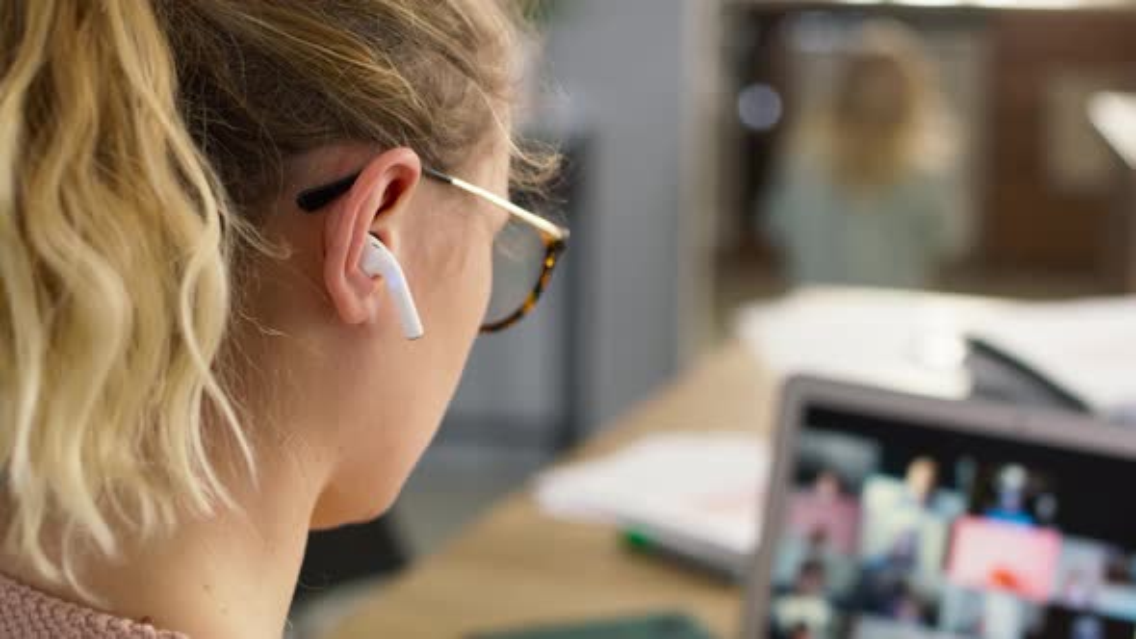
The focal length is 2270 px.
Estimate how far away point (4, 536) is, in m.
0.759
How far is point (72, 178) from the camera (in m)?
0.728
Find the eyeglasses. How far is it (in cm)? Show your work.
Location: (511, 249)
Edges: (307, 189), (551, 276)
Span in the image = √((551 − 307)² + (276 − 189)²) = 259 px
True span ≈ 10.0 cm
Depth = focal length × true span ÷ span in the image = 2270 × 10.0 ÷ 259 = 87.6 cm
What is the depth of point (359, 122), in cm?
76.0
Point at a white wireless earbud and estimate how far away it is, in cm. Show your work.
Location: (393, 281)
Edges: (368, 233), (420, 335)
Span in the image = √((420 − 368)² + (335 − 233)²) = 114 px
True span ≈ 3.9 cm
Depth = focal length × true span ÷ span in the image = 2270 × 3.9 ÷ 114 = 77.7 cm
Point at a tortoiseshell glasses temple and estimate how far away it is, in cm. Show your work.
Location: (515, 210)
Edges: (307, 189), (557, 262)
Span in the image = √((557 − 307)² + (262 − 189)²) = 260 px
True span ≈ 8.7 cm
Depth = focal length × true span ÷ span in the image = 2270 × 8.7 ÷ 260 = 76.0 cm
